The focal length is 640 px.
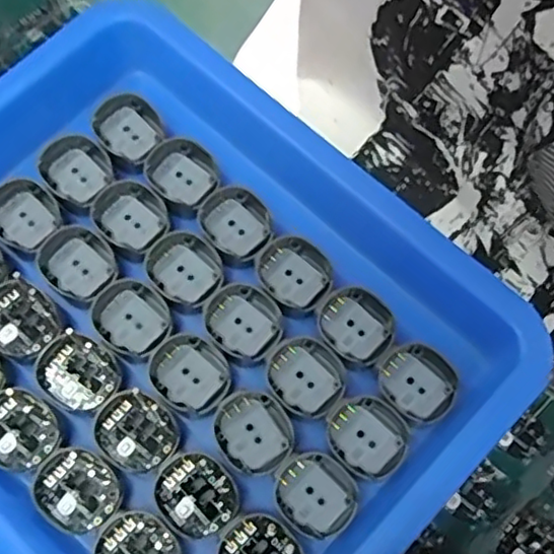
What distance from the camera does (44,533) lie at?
20.3cm

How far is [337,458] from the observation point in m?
0.212

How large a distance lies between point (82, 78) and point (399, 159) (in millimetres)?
183

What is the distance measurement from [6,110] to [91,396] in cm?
11.4

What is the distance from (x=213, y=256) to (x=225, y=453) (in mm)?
73

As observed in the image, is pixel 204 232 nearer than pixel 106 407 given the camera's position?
No

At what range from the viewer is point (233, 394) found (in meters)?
0.222

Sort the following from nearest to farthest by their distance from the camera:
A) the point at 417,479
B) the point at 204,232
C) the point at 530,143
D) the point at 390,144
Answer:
1. the point at 417,479
2. the point at 204,232
3. the point at 530,143
4. the point at 390,144

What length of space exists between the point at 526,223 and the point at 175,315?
0.196 m

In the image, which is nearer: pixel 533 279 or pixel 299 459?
pixel 299 459

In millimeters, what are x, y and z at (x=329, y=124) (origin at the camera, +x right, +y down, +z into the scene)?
(32, -88, 396)

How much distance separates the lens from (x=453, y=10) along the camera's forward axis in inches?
12.02

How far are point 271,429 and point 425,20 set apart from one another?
20.8cm

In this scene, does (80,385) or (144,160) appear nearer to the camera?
(80,385)

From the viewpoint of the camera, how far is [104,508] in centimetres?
20.6

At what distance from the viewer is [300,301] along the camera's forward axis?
0.235m

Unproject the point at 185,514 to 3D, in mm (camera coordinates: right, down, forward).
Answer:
(-30, 79, 204)

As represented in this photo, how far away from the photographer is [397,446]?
0.213m

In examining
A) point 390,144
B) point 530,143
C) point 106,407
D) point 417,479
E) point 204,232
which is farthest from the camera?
point 390,144

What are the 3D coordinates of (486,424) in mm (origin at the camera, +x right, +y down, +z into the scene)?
(67, 48, 199)

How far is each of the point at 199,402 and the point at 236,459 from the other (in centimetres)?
2.4

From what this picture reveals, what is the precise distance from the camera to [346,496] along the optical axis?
207mm

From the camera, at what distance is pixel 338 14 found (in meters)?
0.355
